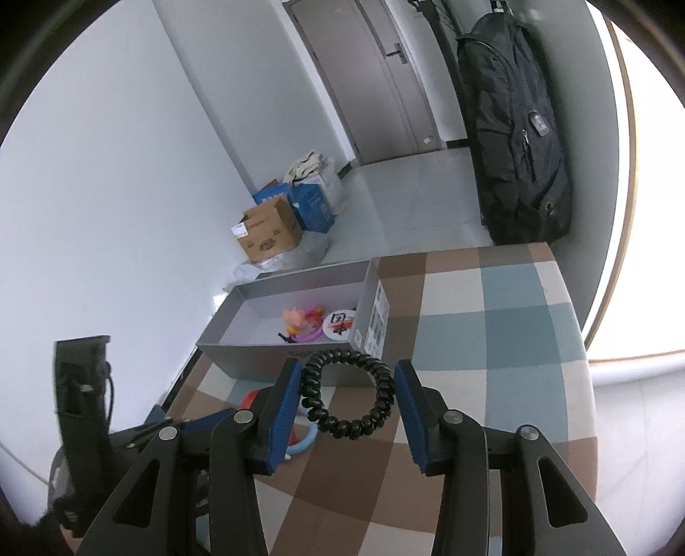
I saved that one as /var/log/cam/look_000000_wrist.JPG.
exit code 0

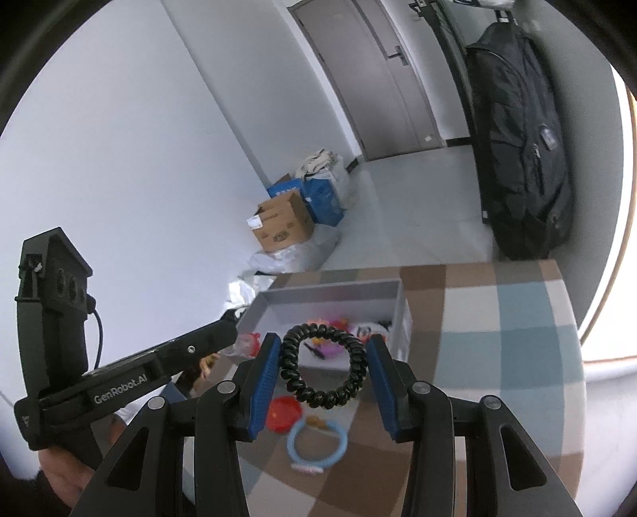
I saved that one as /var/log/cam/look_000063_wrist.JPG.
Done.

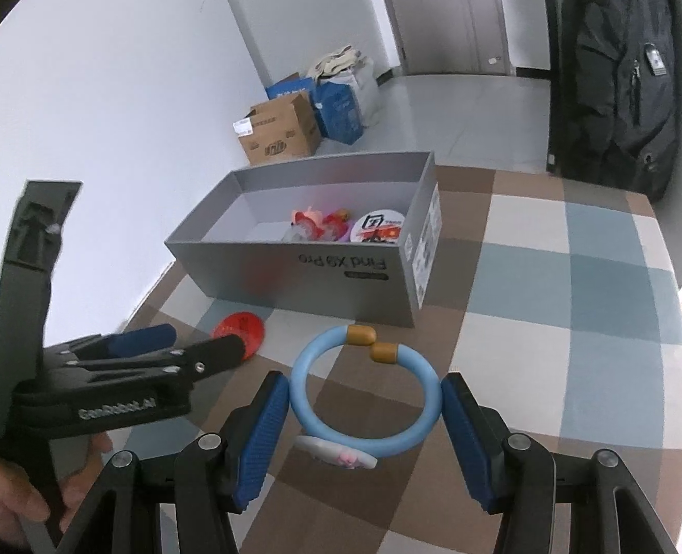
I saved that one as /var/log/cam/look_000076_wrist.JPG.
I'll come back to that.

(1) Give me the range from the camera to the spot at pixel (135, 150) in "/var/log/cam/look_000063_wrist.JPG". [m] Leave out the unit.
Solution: 0.699
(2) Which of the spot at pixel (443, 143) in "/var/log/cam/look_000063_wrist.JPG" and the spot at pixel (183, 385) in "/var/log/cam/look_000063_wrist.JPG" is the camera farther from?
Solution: spot at pixel (443, 143) in "/var/log/cam/look_000063_wrist.JPG"
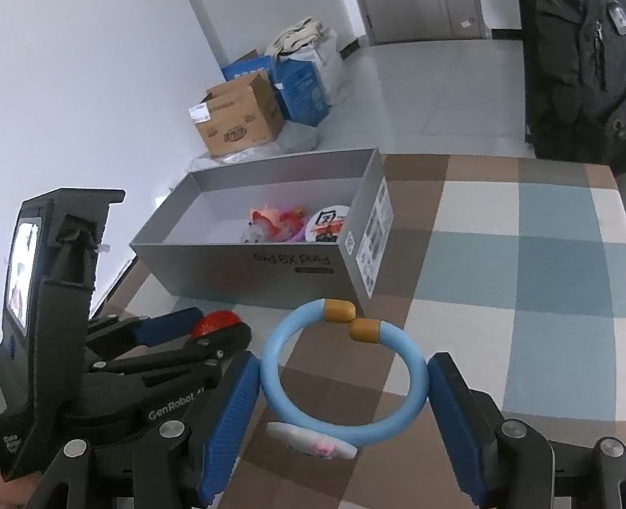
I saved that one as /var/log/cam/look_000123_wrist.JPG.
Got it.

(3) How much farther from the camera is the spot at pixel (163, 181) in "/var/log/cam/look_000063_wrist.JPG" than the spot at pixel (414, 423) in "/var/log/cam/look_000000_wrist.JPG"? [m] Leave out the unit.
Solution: 0.758
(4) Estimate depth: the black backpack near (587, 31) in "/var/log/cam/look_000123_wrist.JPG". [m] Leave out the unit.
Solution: 0.228
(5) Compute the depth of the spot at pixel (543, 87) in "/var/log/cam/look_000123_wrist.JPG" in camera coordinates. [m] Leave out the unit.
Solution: 0.341
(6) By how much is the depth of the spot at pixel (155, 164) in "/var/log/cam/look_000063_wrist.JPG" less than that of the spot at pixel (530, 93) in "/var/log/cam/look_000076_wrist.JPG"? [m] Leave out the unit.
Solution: 0.635
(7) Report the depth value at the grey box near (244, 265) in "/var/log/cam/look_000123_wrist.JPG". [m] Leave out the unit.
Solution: 0.212
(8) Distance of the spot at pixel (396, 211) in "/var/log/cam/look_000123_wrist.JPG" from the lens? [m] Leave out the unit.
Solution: 0.270
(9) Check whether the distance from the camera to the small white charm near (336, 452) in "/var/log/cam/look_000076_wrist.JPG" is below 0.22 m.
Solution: Yes.
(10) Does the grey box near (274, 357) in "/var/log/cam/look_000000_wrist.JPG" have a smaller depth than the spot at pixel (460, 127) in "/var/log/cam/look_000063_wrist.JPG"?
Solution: Yes.
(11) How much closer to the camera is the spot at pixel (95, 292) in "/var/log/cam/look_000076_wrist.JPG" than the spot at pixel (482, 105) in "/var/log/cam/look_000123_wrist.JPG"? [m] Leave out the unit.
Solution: 0.397
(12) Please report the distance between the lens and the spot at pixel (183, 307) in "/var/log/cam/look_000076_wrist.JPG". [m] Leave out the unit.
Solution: 0.254
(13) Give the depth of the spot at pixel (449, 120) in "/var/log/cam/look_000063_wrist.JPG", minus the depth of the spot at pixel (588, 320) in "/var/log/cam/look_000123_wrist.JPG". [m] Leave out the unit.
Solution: 1.533
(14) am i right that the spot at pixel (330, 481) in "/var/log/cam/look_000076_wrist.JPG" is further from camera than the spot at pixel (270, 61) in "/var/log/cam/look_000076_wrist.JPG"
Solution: No.
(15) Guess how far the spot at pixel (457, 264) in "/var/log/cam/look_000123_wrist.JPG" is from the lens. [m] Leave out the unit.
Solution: 0.213
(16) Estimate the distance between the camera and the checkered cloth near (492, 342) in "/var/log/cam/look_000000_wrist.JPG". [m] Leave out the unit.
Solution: 0.192
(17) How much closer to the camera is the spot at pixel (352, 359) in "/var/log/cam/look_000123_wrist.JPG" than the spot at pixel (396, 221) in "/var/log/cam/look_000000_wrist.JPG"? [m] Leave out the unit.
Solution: 1.103
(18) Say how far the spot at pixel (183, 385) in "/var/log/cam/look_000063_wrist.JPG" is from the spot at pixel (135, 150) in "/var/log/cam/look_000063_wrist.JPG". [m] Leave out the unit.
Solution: 1.036
